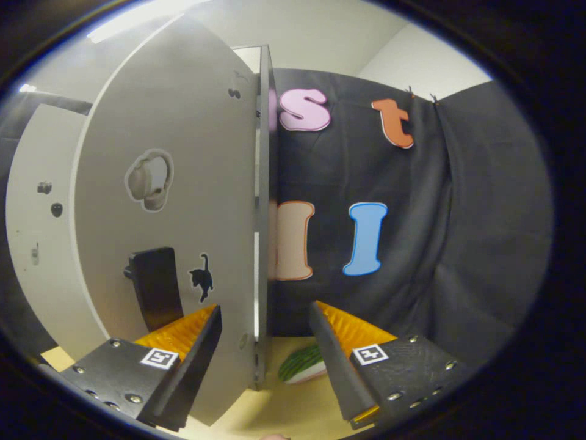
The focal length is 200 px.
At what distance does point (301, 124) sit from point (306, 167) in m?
0.20

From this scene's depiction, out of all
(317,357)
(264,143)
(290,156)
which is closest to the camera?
(264,143)

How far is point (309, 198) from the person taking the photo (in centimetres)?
69.6

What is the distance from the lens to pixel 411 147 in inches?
28.11

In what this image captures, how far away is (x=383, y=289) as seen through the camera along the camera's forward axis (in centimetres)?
76.3

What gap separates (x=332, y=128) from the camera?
2.245 ft

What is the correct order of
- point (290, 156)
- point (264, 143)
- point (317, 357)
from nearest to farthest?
point (264, 143)
point (317, 357)
point (290, 156)

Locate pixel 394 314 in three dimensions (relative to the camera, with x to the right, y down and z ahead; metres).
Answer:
(0.528, 0.519, 0.785)

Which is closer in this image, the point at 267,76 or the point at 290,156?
the point at 267,76

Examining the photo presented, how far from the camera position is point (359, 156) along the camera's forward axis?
2.295 ft

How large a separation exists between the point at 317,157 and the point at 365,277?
0.57m

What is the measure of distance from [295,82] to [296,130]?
0.993 ft

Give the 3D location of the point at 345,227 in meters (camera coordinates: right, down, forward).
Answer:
(0.198, 0.032, 0.719)

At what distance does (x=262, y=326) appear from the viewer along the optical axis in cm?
29.9

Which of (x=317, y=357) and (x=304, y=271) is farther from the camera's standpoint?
(x=304, y=271)

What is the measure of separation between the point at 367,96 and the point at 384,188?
500 millimetres

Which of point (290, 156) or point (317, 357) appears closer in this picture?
point (317, 357)

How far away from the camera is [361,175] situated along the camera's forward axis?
2.315ft

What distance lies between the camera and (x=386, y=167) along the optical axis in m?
0.71

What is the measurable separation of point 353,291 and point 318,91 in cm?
97.7

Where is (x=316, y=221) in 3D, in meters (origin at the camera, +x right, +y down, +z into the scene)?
(0.086, 0.006, 0.706)

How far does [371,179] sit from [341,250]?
1.076ft

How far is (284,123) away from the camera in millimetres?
671
